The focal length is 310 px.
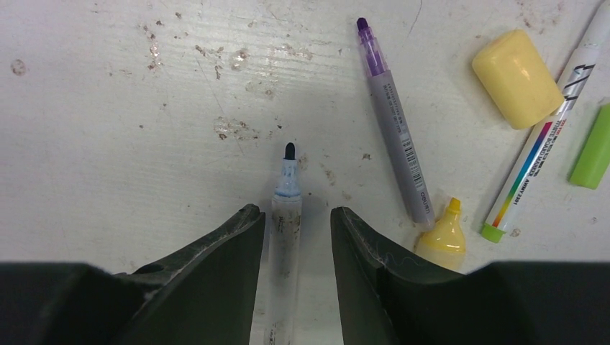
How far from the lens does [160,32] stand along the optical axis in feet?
0.457

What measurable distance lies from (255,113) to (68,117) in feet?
0.289

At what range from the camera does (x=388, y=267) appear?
75 mm

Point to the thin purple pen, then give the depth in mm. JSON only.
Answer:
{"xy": [392, 122], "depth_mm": 143}

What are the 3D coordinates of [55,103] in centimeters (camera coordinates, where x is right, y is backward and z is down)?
(-11.6, -14.4, -3.2)

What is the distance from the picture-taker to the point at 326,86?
0.484ft

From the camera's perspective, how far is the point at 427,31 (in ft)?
0.470

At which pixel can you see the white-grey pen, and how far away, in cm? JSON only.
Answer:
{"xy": [286, 215], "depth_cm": 15.4}

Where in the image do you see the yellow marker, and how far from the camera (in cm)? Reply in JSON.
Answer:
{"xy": [444, 233], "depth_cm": 15.5}

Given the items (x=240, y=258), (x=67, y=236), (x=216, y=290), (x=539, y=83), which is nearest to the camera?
(x=216, y=290)

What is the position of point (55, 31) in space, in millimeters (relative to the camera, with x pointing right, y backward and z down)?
(-110, -137, -63)

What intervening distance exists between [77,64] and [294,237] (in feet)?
0.427

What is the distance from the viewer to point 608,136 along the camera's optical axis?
0.490 ft

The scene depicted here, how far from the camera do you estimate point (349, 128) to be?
152 mm

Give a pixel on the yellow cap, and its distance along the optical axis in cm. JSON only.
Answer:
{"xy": [516, 77], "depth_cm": 13.4}

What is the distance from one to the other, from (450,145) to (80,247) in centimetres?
19.8

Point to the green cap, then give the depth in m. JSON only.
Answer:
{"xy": [593, 147], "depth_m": 0.153}

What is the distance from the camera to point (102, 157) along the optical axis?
0.151 m

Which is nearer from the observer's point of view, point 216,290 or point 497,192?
point 216,290

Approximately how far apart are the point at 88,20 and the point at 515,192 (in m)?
0.216

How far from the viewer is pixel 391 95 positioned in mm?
140

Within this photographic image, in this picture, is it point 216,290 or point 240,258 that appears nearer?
point 216,290
